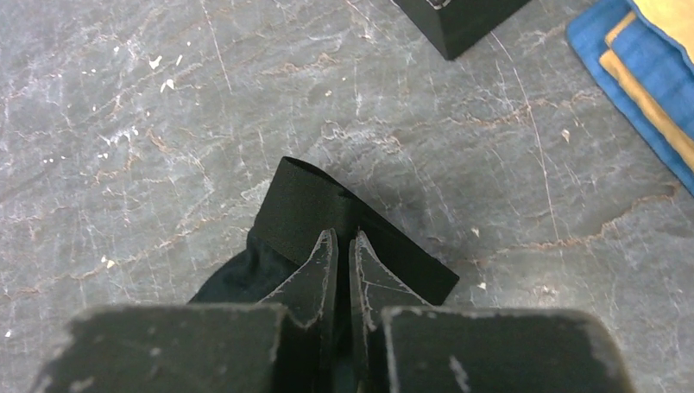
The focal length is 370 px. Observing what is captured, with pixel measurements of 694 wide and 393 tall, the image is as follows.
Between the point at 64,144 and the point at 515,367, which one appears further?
the point at 64,144

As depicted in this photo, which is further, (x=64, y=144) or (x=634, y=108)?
(x=64, y=144)

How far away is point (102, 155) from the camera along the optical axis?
0.27 meters

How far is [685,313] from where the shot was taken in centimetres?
13.8

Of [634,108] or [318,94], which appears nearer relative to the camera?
[634,108]

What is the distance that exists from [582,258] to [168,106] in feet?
0.84

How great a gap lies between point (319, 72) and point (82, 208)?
0.20 m

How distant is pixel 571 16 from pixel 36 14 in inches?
16.54

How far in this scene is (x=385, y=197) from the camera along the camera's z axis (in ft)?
0.62

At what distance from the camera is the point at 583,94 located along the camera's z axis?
16.3cm

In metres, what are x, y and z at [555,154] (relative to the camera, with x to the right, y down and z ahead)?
(0.092, -0.019, 0.163)

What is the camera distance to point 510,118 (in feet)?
0.57

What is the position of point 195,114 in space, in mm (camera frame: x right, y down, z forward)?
(-99, -54, 244)

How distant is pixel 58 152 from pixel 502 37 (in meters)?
0.32

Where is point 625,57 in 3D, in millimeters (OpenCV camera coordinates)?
(110, -55, 145)

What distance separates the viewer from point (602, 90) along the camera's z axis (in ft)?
0.53

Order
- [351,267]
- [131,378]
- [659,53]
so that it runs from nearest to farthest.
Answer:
[131,378]
[351,267]
[659,53]

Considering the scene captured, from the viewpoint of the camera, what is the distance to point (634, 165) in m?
0.15

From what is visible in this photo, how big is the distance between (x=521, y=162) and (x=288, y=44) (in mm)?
150

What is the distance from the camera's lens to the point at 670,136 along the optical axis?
0.460 feet

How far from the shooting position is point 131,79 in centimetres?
27.2

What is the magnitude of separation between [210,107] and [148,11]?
108 mm

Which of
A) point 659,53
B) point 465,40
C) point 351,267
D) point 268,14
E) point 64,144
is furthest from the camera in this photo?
point 64,144
